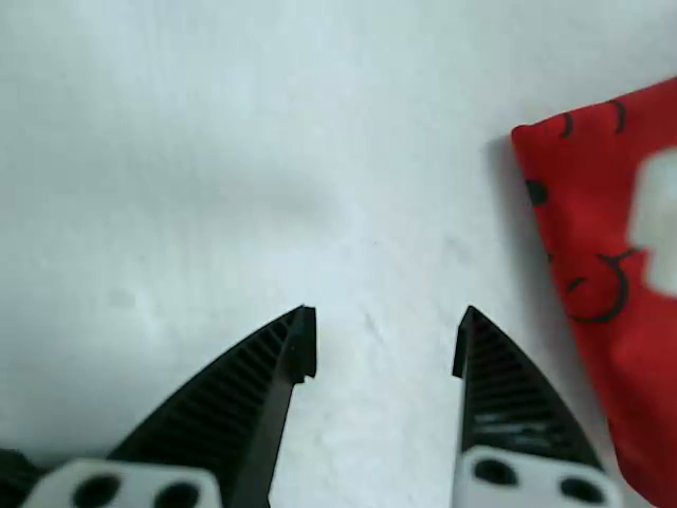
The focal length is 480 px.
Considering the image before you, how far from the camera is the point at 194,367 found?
0.194 meters

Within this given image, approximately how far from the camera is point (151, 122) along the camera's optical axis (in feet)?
0.569

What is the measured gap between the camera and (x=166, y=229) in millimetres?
182

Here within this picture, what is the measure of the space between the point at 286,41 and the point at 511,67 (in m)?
0.078

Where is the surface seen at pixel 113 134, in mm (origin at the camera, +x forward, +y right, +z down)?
(175, -82, -43)

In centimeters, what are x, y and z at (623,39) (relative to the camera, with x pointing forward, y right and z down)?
(16.2, 9.7, -7.2)

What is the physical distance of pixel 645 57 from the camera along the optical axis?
0.163 metres

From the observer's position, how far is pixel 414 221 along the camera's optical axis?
0.178 m

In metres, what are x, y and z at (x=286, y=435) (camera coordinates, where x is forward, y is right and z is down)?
(0.199, -0.022, 0.076)

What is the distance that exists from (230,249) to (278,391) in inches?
3.41

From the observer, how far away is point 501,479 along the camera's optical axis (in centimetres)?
7.6

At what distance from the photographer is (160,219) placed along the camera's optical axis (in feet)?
0.593

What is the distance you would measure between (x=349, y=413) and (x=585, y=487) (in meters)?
0.130

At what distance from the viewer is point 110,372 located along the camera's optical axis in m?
0.195

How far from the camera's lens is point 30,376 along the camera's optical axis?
0.197m

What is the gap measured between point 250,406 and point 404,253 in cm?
10.0

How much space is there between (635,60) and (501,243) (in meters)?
0.076

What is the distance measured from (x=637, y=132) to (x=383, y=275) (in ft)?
0.320
